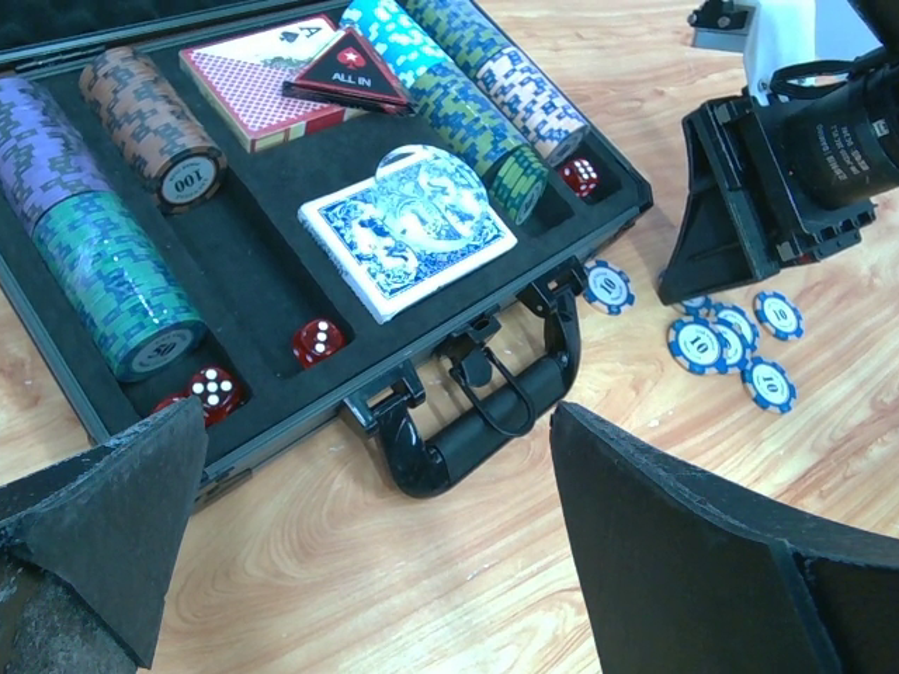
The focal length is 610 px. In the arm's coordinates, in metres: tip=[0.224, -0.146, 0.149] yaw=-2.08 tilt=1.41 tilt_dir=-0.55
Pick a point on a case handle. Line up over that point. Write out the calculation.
Case handle: at (431, 462)
Spot straight below the gripper: (298, 533)
Error right in the picture: about 0.056 m
Error up in the picture: about 0.031 m
Picture right, in the arm's axes = (cos(yaw), sin(yaw)) = (cos(-2.08), sin(-2.08)) = (-0.487, -0.873)
Picture up, in the arm's axes = (-sin(yaw), cos(yaw)) = (0.873, -0.487)
Move = error right * picture right + error up * picture up = 0.056 * (-0.487, -0.873) + 0.031 * (0.873, -0.487) = (0.000, -0.064) m
Goal = tip + move = (0.224, -0.146) + (0.000, -0.064) = (0.224, -0.210) m
Length of the move = sqrt(0.000^2 + (-0.064)^2) = 0.064 m
Lined up already (within 0.02 m)? 0.064 >= 0.02, so no
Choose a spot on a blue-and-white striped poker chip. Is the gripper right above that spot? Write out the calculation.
Blue-and-white striped poker chip: at (771, 386)
Spot straight below the gripper: (298, 533)
Error right in the picture: about 0.298 m
Error up in the picture: about 0.111 m
Picture right, in the arm's axes = (cos(yaw), sin(yaw)) = (cos(-2.08), sin(-2.08)) = (-0.487, -0.873)
Picture up, in the arm's axes = (-sin(yaw), cos(yaw)) = (0.873, -0.487)
Move = error right * picture right + error up * picture up = 0.298 * (-0.487, -0.873) + 0.111 * (0.873, -0.487) = (-0.048, -0.314) m
Goal = tip + move = (0.224, -0.146) + (-0.048, -0.314) = (0.176, -0.460) m
Length of the move = sqrt((-0.048)^2 + (-0.314)^2) = 0.318 m
Lined up (within 0.02 m)? 0.318 >= 0.02, so no
